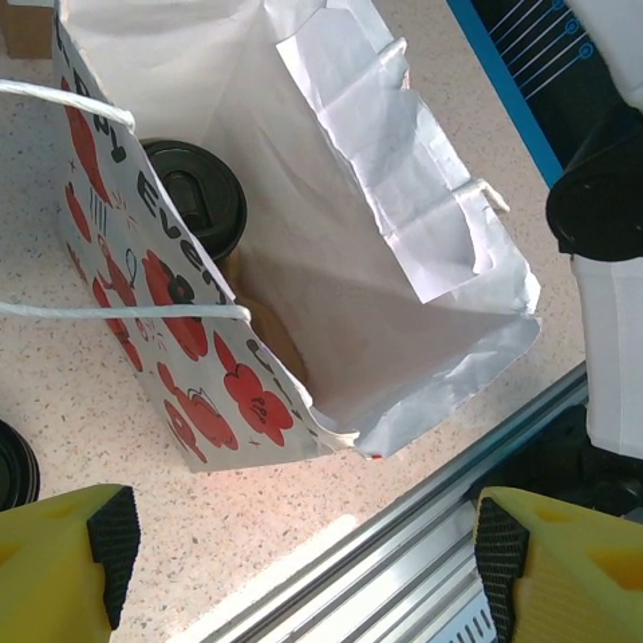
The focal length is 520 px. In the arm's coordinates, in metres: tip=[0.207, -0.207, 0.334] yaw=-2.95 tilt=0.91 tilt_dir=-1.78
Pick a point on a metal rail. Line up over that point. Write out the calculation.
Metal rail: at (444, 496)
Where the gripper would land: (102, 503)
Offset right in the image ≈ 0.304 m
Offset up in the image ≈ 0.008 m
Image right, in the arm's axes = (cos(yaw), sin(yaw)) = (cos(-2.95), sin(-2.95)) = (-0.982, -0.190)
Image up, in the arm's axes = (-sin(yaw), cos(yaw)) = (0.190, -0.982)
Move = offset right × image right + offset up × image up = 0.304 × (-0.982, -0.190) + 0.008 × (0.190, -0.982) = (-0.297, -0.066) m
Target = tip + move = (0.207, -0.207) + (-0.297, -0.066) = (-0.090, -0.273) m
Length of the move = √((-0.297)² + (-0.066)²) = 0.304 m
Lined up already (within 0.02 m)? 0.304 ≥ 0.02, so no
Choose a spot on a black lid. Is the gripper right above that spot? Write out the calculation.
Black lid: at (193, 198)
Where the gripper would land: (102, 503)
Offset right in the image ≈ 0.019 m
Offset up in the image ≈ 0.180 m
Image right, in the arm's axes = (cos(yaw), sin(yaw)) = (cos(-2.95), sin(-2.95)) = (-0.982, -0.190)
Image up, in the arm's axes = (-sin(yaw), cos(yaw)) = (0.190, -0.982)
Move = offset right × image right + offset up × image up = 0.019 × (-0.982, -0.190) + 0.180 × (0.190, -0.982) = (0.016, -0.180) m
Target = tip + move = (0.207, -0.207) + (0.016, -0.180) = (0.223, -0.387) m
Length of the move = √(0.016² + (-0.180)²) = 0.181 m
Lined up (within 0.02 m)? 0.181 ≥ 0.02, so no
